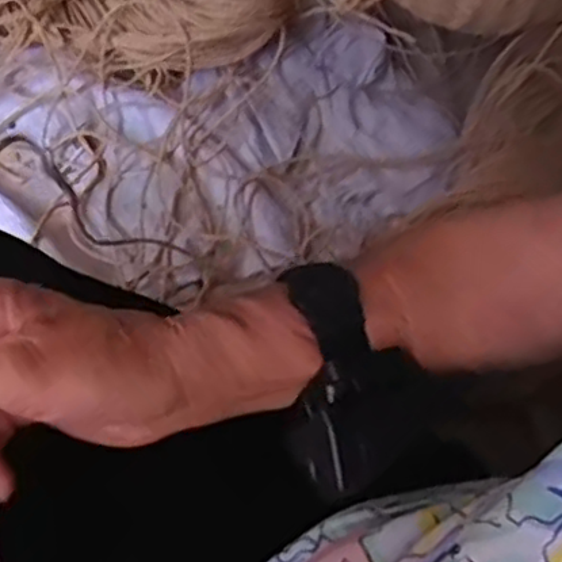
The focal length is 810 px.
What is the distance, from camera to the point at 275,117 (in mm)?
997

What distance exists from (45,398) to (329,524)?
136 millimetres

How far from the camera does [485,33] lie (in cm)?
94.9

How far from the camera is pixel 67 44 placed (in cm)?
95.5

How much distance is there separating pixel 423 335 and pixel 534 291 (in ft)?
0.18

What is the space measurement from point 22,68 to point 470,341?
77.6 cm

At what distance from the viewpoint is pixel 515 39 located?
0.96 meters

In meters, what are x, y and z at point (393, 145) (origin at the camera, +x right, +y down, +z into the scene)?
(0.144, -0.178, 1.054)

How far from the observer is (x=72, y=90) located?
95.0cm

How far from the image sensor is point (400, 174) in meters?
1.02

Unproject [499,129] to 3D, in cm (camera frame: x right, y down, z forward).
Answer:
(27.4, -19.4, 103.6)

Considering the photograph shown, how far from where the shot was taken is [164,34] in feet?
3.09

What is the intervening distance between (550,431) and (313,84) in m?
0.50

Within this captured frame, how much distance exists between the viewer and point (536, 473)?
262 mm

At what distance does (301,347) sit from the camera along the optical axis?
341 mm

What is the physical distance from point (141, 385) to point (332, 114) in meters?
0.77

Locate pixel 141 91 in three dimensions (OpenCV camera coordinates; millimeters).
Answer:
(-175, -239, 982)

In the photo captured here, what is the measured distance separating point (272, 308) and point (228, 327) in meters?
0.02
